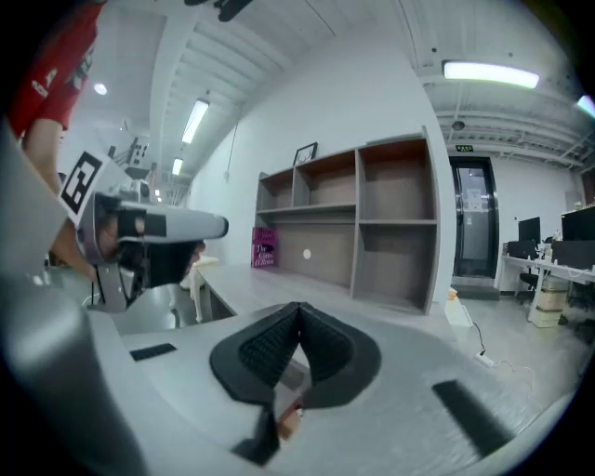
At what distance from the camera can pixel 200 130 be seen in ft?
6.864

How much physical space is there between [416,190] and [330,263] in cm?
48.8

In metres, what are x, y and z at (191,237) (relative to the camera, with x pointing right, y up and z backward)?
(-0.097, -0.003, -0.107)

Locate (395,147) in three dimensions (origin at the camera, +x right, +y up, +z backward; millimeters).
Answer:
(344, 310, -393)

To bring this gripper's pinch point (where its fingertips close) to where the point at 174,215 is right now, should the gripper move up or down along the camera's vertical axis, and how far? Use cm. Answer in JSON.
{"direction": "up", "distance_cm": 6.9}

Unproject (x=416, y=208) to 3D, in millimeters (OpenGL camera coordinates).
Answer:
(439, 95, -426)

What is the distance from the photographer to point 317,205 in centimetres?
56.4

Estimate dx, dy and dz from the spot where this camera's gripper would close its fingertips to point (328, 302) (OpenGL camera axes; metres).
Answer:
(0.103, -0.171, -0.317)

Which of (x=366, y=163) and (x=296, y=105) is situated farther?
(x=296, y=105)

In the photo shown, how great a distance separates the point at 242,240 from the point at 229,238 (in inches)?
12.51

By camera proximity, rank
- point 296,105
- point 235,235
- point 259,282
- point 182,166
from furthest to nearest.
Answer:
point 182,166
point 235,235
point 296,105
point 259,282

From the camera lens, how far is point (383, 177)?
0.505 m

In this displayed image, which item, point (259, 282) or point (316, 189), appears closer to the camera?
point (259, 282)

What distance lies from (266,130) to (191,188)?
4.420 meters

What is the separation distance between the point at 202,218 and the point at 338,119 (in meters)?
0.879

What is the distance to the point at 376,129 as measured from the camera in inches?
20.26

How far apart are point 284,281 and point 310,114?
3.422ft

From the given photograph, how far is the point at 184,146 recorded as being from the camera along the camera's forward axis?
249.3 centimetres

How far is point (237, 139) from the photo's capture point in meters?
1.513

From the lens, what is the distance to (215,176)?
1.976m

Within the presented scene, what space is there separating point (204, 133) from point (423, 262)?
3.747 m

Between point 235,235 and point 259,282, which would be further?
point 235,235

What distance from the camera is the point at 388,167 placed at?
48.9 cm

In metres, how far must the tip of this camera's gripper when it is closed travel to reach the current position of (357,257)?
0.408

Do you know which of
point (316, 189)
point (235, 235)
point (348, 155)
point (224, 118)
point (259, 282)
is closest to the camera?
point (348, 155)

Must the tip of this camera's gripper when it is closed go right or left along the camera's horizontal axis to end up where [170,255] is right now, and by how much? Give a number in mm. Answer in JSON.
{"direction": "left", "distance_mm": 119}

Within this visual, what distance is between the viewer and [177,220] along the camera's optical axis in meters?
0.098
